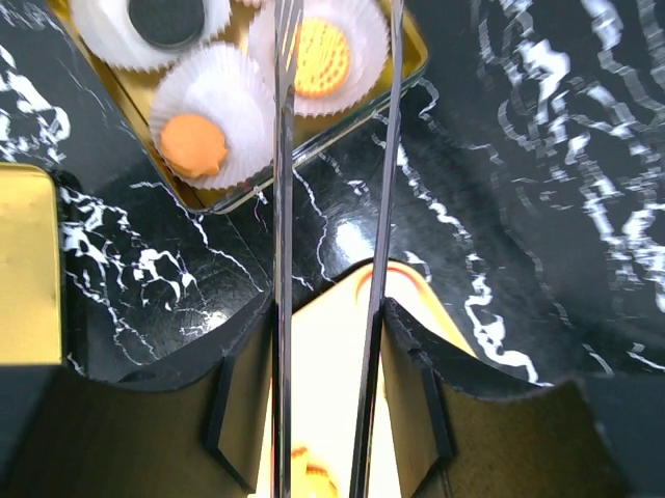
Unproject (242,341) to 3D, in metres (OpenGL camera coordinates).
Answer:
(-0.022, -0.021, -0.096)

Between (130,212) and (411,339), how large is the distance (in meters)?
0.246

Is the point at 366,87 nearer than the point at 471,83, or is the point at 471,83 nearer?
the point at 366,87

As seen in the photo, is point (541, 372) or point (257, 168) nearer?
point (257, 168)

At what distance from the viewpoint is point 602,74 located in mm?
294

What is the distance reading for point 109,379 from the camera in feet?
0.954

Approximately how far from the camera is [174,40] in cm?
25.5

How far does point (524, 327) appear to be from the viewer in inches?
12.17

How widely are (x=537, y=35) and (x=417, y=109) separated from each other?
10.3 cm

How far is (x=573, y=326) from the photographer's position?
312 millimetres

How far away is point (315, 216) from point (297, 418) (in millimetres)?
151

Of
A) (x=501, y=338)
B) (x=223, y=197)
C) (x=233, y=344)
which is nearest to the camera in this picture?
(x=233, y=344)

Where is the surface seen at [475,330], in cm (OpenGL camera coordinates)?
(10.7, -5.9, -30.7)

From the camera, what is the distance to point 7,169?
0.873ft

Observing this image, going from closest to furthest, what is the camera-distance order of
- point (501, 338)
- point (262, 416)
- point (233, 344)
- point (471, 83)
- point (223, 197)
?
point (233, 344), point (262, 416), point (223, 197), point (471, 83), point (501, 338)

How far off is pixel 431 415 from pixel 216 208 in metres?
0.192

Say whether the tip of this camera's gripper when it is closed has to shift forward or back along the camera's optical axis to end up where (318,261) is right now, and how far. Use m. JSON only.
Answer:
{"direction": "forward", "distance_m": 0.144}

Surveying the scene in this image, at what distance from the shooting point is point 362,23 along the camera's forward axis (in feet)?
0.848

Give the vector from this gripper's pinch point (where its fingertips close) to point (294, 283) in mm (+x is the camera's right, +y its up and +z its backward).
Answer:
(-27, -3, -144)

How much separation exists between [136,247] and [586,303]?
0.338m

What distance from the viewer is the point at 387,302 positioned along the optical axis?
0.450 feet

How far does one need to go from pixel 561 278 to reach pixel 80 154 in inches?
14.16

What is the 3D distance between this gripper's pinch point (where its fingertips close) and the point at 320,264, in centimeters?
14.5

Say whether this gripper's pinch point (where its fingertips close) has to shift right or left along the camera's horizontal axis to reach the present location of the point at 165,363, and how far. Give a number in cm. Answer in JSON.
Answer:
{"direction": "left", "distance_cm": 3.2}

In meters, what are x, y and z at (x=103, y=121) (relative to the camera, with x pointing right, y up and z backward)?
(-0.157, 0.089, -0.273)

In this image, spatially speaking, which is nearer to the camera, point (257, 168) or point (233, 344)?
point (233, 344)

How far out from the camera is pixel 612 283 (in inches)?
12.24
